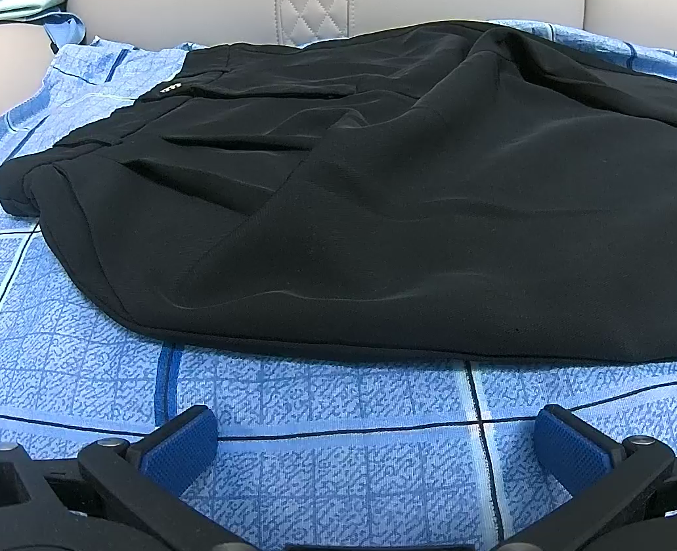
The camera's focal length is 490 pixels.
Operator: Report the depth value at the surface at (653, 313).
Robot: Somewhere near 16.0 centimetres.
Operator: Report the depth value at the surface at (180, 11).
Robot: Somewhere near 51.5 centimetres.
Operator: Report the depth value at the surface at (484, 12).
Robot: Somewhere near 49.5 centimetres.
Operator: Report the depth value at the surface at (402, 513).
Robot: Somewhere near 12.5 centimetres.
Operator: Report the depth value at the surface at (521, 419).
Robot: Somewhere near 14.3 centimetres.
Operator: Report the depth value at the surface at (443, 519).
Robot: Somewhere near 12.3 centimetres.
